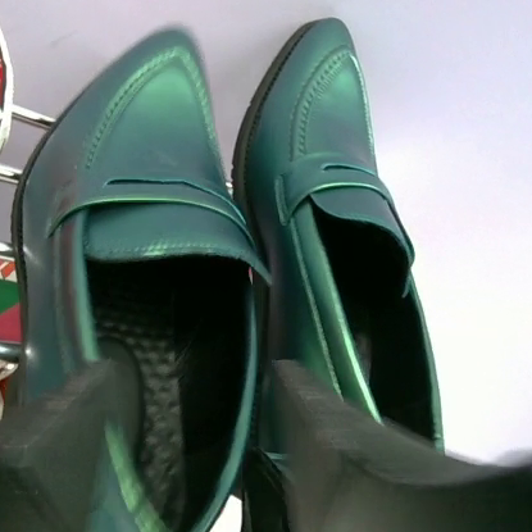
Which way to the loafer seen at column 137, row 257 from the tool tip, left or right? Left
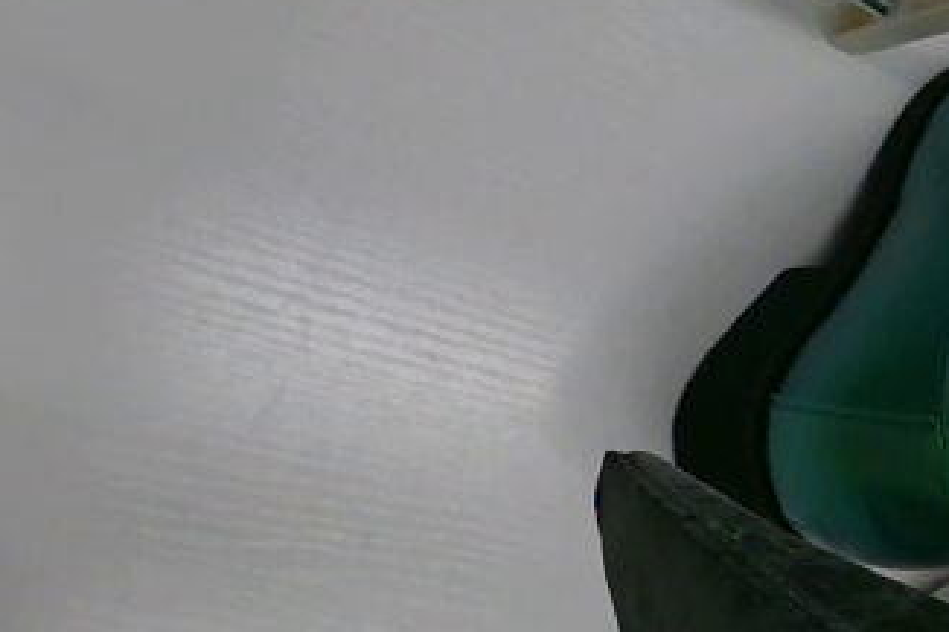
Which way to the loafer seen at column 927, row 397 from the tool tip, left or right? Right
